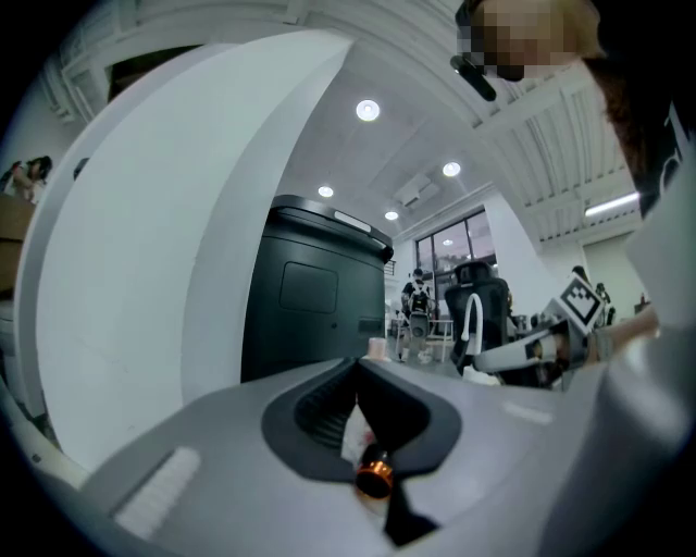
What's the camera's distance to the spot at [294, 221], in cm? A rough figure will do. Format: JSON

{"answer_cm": 45}

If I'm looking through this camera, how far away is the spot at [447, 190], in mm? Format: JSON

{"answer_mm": 4738}

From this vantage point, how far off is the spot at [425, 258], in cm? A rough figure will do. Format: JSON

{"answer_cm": 643}

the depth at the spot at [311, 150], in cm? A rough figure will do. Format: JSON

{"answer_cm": 402}

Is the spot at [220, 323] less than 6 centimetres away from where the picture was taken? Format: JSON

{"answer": false}

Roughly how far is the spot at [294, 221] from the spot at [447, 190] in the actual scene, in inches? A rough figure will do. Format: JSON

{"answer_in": 243}

